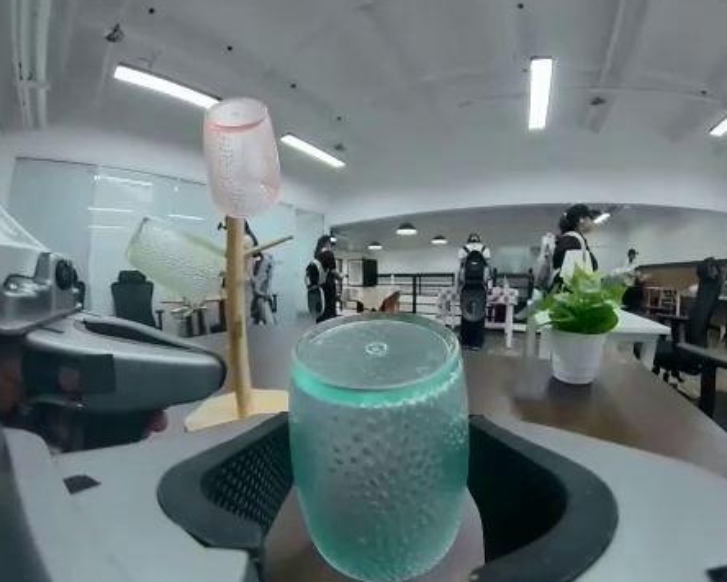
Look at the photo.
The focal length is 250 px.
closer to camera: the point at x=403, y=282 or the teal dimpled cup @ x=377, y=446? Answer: the teal dimpled cup @ x=377, y=446
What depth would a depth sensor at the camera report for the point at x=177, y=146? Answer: about 9.2 feet
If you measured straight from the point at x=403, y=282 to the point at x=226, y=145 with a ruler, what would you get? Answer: about 16.7 feet
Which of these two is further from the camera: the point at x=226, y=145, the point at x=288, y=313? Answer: the point at x=288, y=313
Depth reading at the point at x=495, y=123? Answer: about 10.9 feet
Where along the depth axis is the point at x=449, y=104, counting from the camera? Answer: about 10.2 feet
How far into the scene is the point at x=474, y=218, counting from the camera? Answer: about 17.0 feet
